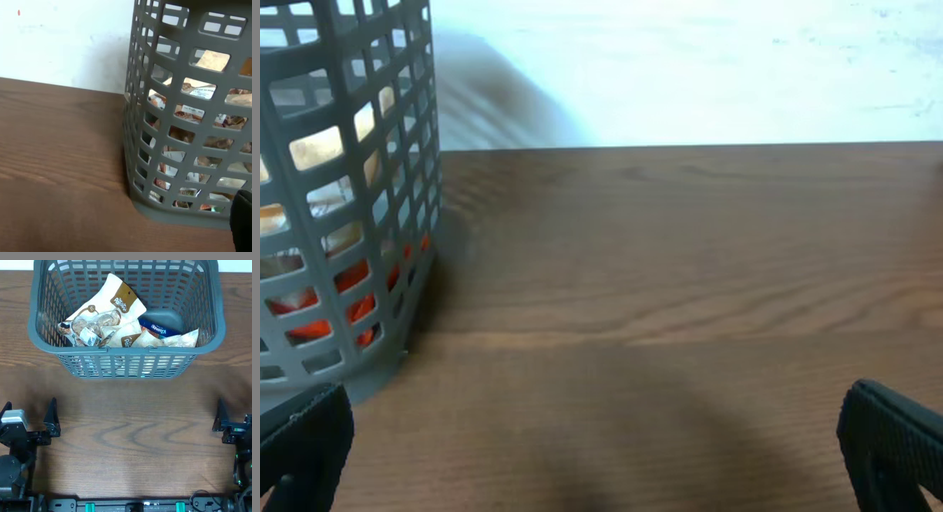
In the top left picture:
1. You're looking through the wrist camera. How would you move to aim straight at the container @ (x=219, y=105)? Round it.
10 centimeters to the right and 1 centimeter up.
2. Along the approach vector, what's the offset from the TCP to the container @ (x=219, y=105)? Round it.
10 centimeters.
